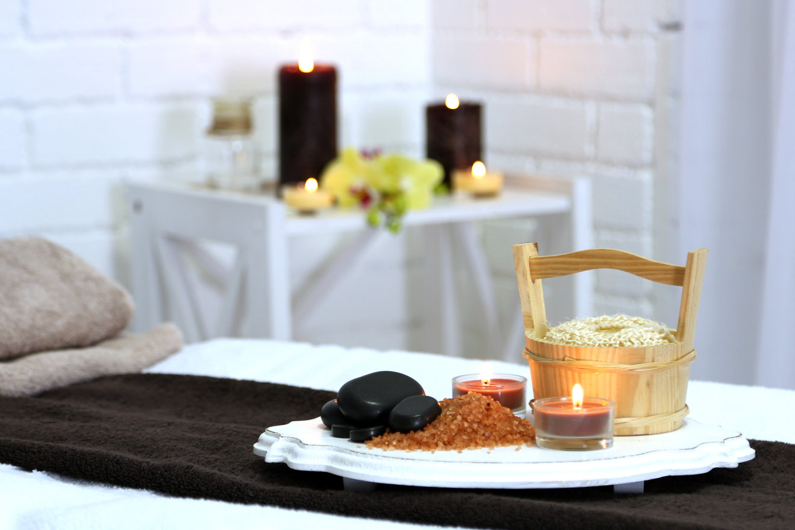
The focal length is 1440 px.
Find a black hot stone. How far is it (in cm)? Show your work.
Position in the image: (375, 395)
Edge pixels: (339, 408), (418, 383)
Apparent span = sqrt((418 - 339)**2 + (408 - 383)**2) = 83 px
True span ~ 5.7 cm
Depth = focal length * true span / apparent span = 1440 * 5.7 / 83 = 98.9 cm
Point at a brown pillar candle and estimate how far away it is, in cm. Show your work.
Position in the image: (306, 119)
Edge pixels: (303, 181), (311, 49)
Apparent span = sqrt((311 - 303)**2 + (181 - 49)**2) = 132 px
True span ~ 18.2 cm
Depth = focal length * true span / apparent span = 1440 * 18.2 / 132 = 198.5 cm
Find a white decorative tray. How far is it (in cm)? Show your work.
Position in the image: (508, 462)
Edge pixels: (253, 450), (750, 458)
Apparent span = sqrt((750 - 253)**2 + (458 - 450)**2) = 497 px
True span ~ 33.1 cm
Depth = focal length * true span / apparent span = 1440 * 33.1 / 497 = 95.9 cm
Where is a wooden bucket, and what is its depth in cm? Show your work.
Position in the image: (614, 367)
Edge pixels: (514, 251), (687, 408)
Apparent span = sqrt((687 - 514)**2 + (408 - 251)**2) = 234 px
True span ~ 16.4 cm
Depth = focal length * true span / apparent span = 1440 * 16.4 / 234 = 100.9 cm
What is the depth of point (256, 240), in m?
1.797
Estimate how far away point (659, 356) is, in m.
0.995
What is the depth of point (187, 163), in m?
2.206
